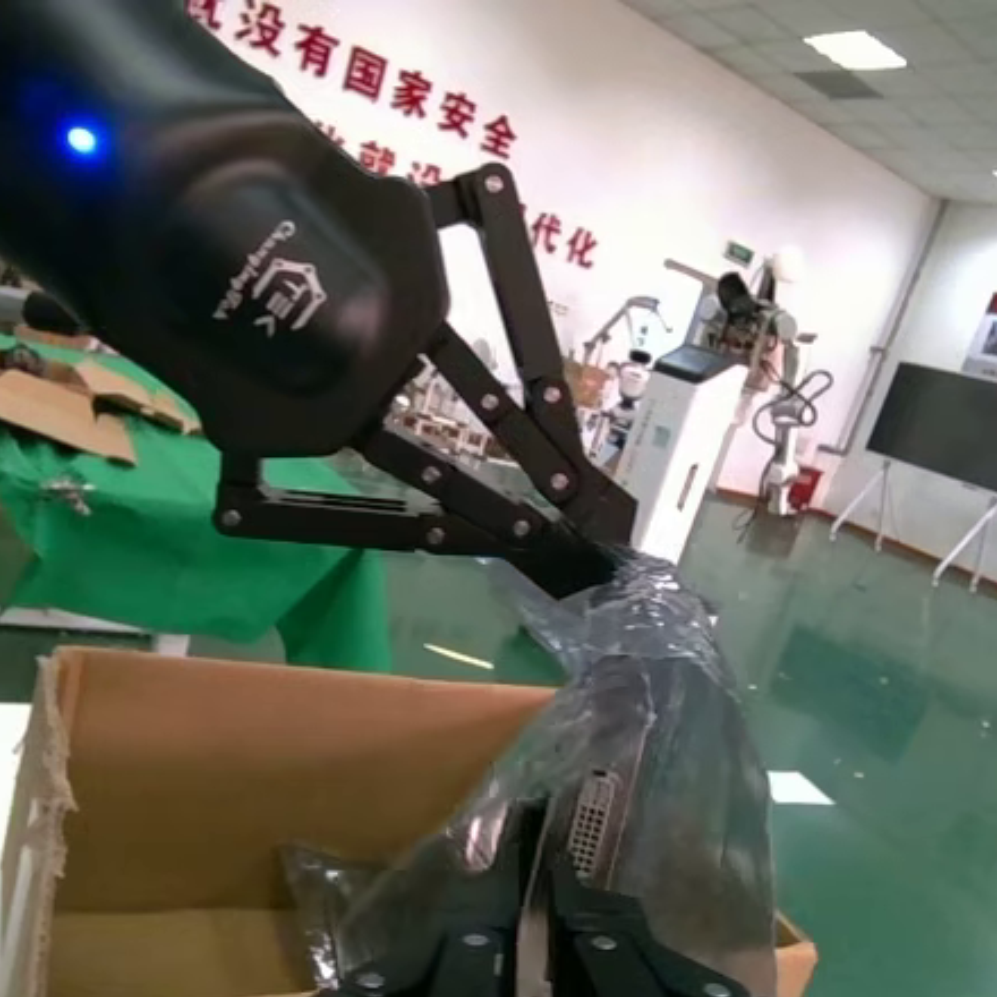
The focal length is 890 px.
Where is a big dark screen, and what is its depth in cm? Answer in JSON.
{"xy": [961, 427], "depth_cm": 615.0}
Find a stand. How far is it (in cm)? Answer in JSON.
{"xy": [721, 384], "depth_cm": 302.4}
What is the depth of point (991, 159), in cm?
617.2
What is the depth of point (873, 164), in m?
6.903
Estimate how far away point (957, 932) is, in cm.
220.0
